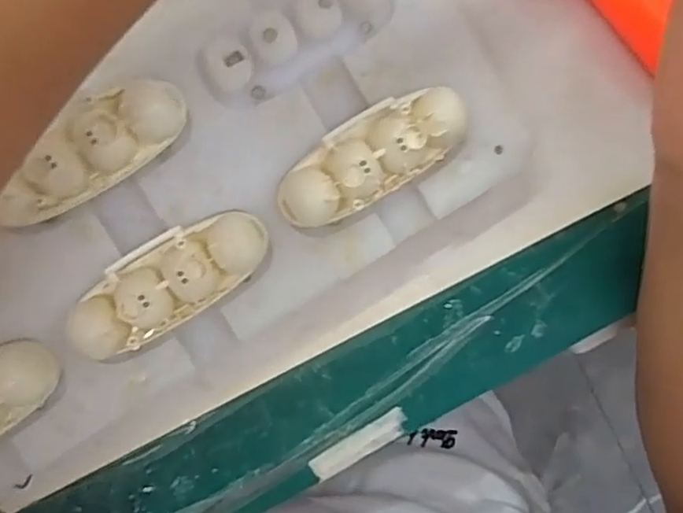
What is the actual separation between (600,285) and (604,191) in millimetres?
36

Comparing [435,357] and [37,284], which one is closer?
[37,284]

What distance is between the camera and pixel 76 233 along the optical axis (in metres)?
0.19

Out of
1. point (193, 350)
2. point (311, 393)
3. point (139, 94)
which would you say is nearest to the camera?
point (139, 94)

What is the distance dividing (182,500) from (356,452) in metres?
0.06

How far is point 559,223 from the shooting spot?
229 millimetres

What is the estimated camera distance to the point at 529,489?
380 mm

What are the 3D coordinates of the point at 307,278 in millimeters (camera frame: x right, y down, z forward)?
(-11, 7, 201)

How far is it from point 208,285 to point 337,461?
3.32 inches

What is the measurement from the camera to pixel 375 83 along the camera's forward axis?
0.648 feet

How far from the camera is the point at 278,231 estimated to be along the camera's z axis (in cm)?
19.8

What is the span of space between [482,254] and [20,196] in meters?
0.15

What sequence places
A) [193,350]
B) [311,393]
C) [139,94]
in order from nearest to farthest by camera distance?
[139,94], [193,350], [311,393]

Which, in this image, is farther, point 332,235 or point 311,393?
point 311,393

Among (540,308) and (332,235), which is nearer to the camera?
(332,235)

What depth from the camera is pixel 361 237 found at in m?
0.20

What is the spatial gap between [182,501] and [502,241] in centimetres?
14.6

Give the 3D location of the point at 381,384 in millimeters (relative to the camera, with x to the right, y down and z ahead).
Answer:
(14, 46, 227)

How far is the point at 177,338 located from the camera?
7.81 inches

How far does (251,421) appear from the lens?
8.69 inches

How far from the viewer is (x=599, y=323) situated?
0.24m

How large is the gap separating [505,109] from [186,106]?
0.10 metres

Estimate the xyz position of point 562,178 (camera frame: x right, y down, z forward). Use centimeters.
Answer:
(7.9, -2.8, 22.5)
